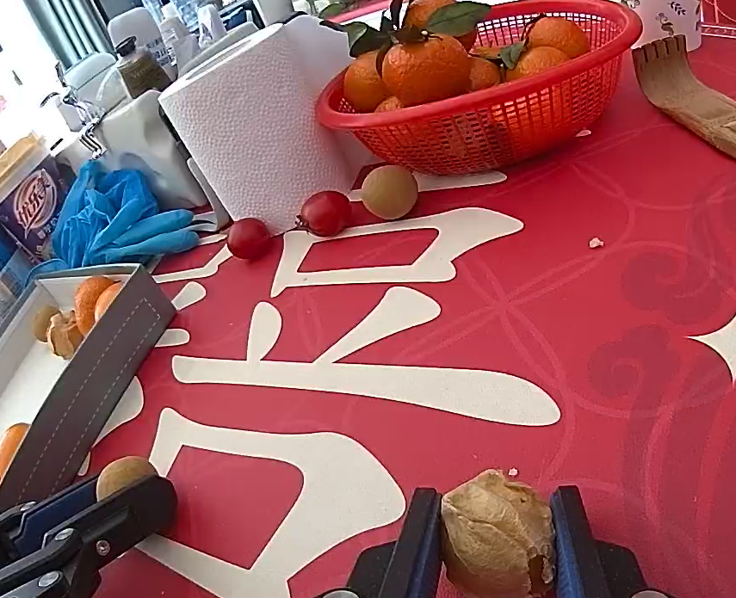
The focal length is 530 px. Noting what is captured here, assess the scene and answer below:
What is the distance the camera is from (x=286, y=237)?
0.927 ft

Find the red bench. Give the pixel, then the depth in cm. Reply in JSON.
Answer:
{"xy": [664, 295], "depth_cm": 14.8}

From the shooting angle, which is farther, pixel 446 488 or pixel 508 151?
pixel 508 151

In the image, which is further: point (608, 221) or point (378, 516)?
point (608, 221)

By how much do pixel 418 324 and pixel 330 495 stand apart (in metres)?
0.07

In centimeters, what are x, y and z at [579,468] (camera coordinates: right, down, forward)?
(5.3, 4.3, 12.2)

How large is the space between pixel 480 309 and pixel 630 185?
3.36 inches

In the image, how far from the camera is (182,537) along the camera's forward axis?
0.548 ft

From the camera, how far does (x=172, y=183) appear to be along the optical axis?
36.2 cm

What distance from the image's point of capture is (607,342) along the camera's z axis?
14.6 cm

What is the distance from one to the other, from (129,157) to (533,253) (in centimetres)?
31.0

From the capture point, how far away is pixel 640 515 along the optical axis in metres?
0.11

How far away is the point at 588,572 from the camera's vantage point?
0.07 meters

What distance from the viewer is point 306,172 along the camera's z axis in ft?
0.89

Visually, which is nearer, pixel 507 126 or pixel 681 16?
pixel 507 126

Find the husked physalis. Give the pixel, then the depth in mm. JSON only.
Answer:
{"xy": [498, 536], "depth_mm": 91}

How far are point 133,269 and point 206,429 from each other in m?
0.11

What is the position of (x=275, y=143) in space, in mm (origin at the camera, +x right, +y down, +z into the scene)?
(-49, -78, 257)

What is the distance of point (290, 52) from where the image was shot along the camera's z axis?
25.0 cm
